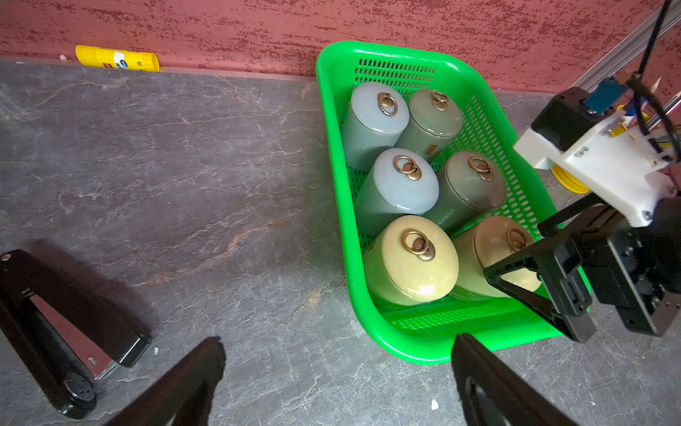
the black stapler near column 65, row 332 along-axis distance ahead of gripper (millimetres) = 75
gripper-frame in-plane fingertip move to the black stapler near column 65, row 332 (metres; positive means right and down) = [-0.231, 0.089]
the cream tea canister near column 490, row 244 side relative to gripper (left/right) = right
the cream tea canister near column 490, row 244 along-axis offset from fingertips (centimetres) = 14.5
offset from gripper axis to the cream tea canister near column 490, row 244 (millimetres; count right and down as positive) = [159, 52]
